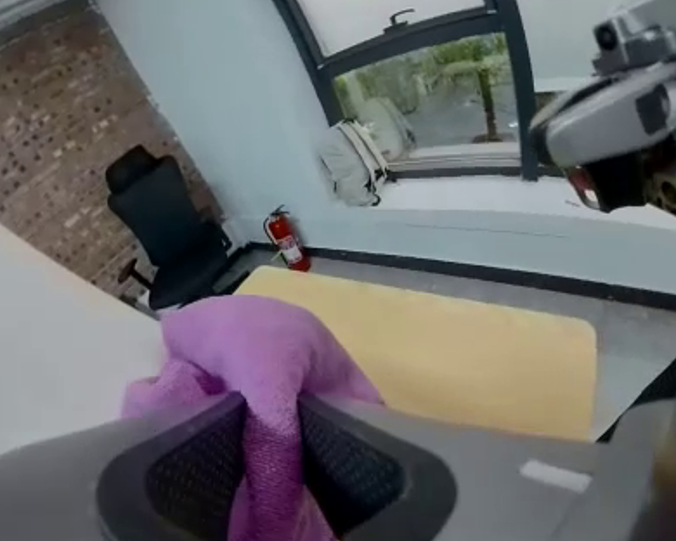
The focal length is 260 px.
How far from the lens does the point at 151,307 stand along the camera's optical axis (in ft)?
3.660

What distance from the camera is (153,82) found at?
1.259 metres

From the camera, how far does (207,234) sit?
1.468 meters

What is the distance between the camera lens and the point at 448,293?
51.14 inches

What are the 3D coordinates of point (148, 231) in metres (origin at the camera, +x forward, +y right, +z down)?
(1.289, -1.128, -0.240)

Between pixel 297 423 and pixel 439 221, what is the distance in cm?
122.8

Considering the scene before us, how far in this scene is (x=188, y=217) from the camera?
137.7 cm

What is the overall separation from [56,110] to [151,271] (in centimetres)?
132.0

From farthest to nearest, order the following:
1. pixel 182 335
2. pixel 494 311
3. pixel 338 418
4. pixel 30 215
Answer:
1. pixel 30 215
2. pixel 494 311
3. pixel 182 335
4. pixel 338 418

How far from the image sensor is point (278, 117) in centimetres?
116.2

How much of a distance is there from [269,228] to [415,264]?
870 millimetres

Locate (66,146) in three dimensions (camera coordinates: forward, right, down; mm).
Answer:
(956, -1617, -798)

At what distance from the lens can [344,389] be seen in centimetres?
12.9

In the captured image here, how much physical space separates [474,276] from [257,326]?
1.383 metres

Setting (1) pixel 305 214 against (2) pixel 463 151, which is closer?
(2) pixel 463 151

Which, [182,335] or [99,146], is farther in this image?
[99,146]

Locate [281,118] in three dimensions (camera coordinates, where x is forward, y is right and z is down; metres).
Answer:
(1.160, -0.246, -0.753)

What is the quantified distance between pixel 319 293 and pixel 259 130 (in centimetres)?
120.2

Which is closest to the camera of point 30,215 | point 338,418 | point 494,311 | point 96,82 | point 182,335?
point 338,418

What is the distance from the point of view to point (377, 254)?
153.5cm

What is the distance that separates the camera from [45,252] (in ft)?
3.127

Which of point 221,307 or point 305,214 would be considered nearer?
point 221,307

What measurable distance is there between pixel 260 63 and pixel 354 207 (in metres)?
0.844
